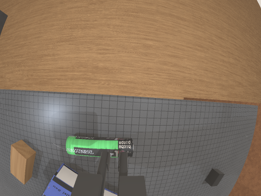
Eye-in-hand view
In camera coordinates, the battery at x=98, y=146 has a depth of 4 inches.
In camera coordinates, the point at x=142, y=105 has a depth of 5 inches.
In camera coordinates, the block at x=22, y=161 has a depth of 4 inches.
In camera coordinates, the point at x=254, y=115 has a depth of 6 inches.
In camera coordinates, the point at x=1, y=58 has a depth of 29 inches.
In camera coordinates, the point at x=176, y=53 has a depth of 37 inches.
